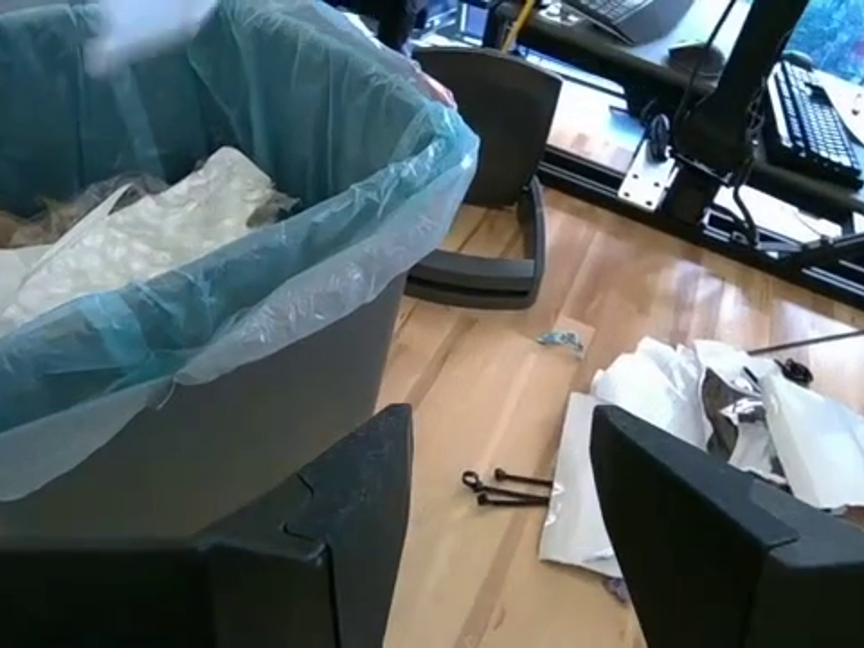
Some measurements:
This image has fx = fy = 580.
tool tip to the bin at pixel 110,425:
10.4 cm
